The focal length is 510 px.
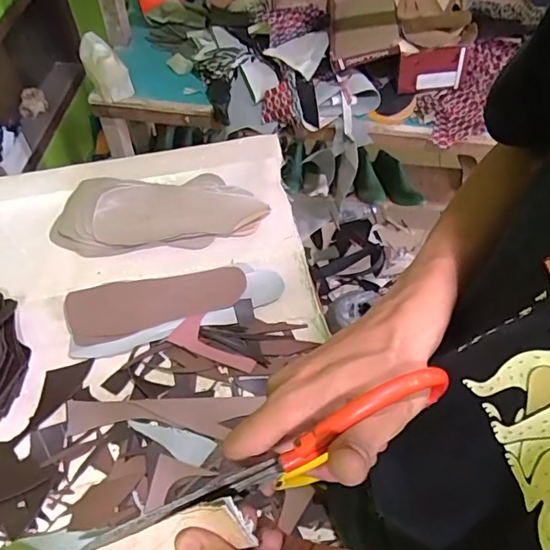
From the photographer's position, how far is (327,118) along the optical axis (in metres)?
1.070

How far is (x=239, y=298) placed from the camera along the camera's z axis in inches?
28.76

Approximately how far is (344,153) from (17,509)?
0.902m

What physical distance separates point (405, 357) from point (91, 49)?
1.033m

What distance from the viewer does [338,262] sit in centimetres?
158.6

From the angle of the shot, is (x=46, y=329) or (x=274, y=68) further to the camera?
(x=274, y=68)

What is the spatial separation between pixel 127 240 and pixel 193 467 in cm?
34.4

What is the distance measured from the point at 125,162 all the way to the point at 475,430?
705 millimetres

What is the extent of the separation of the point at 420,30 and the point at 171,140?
2.389 ft

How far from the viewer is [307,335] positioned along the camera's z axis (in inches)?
27.78

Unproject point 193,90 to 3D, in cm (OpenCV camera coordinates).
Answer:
(-17.6, -40.0, 110.9)

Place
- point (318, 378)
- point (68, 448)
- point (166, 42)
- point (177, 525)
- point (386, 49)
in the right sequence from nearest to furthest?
point (177, 525) < point (318, 378) < point (68, 448) < point (386, 49) < point (166, 42)

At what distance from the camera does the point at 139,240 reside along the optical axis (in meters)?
0.762

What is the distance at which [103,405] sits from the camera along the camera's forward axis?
645mm

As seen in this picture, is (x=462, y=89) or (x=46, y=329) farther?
(x=462, y=89)

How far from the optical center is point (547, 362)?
0.812 feet

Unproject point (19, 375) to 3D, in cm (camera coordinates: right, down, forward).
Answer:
(-31.0, 12.2, 62.2)

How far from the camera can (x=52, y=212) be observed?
0.803 m

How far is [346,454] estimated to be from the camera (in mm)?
240

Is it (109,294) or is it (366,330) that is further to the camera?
(109,294)

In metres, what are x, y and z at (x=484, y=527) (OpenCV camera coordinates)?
(0.119, 0.143, 0.289)

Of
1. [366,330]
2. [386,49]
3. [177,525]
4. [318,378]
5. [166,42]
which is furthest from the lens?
[166,42]

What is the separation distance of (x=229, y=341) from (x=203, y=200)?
24.2cm
